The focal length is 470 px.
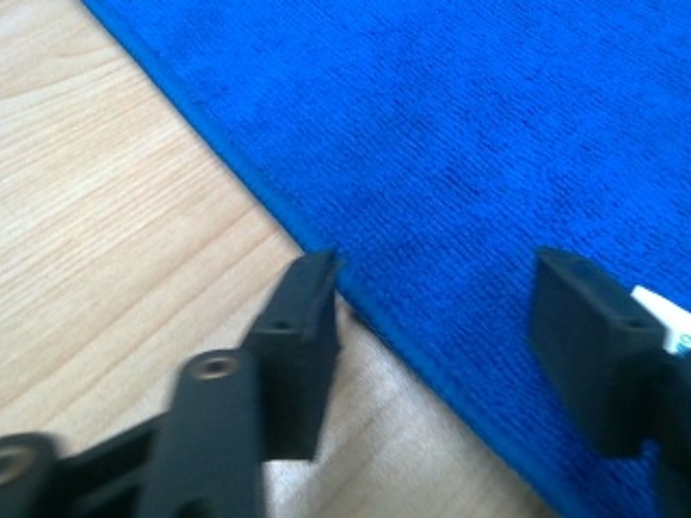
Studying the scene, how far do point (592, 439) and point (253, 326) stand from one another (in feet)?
0.18

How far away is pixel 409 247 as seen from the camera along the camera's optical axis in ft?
0.39

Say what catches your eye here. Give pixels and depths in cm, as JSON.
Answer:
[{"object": "cloth", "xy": [532, 139], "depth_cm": 12.7}]

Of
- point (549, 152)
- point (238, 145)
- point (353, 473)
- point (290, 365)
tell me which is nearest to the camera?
point (290, 365)

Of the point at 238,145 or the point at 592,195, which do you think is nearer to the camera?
the point at 592,195

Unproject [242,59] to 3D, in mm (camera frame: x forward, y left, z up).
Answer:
(157, 33, 66)

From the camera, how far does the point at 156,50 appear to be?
6.49 inches

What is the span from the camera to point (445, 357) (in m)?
0.11

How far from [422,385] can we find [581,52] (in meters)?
0.11

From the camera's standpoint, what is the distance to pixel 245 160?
0.458 feet

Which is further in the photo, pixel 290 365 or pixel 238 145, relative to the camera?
pixel 238 145

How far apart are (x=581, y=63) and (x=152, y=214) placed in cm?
13.4

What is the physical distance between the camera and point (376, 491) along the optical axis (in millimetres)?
98

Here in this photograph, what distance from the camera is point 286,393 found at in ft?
0.23

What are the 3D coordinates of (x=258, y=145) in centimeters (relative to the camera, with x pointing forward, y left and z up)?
(14.1, 2.5, 3.3)

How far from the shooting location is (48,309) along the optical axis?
5.06 inches

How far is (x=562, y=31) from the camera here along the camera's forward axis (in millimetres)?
142

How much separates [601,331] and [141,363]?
10.3 centimetres
